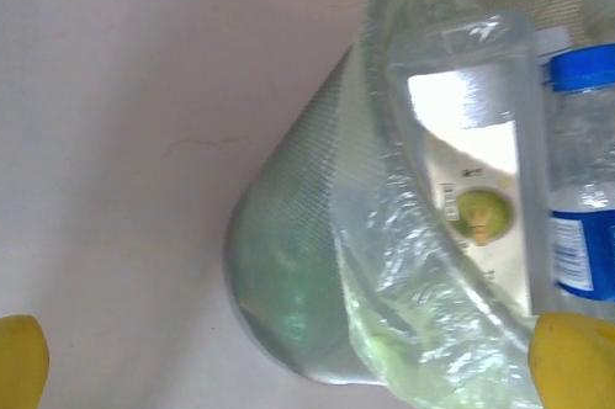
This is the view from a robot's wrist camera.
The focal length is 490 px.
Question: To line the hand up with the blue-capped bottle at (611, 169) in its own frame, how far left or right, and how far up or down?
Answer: Shift 14.3 cm to the right and 2.3 cm down.

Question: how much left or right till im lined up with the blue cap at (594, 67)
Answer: Maybe 14.1 cm to the right.

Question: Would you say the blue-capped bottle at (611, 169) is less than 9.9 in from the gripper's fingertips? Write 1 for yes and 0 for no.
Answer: 1

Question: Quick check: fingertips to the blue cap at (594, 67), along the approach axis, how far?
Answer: 14.8 cm along the approach axis.

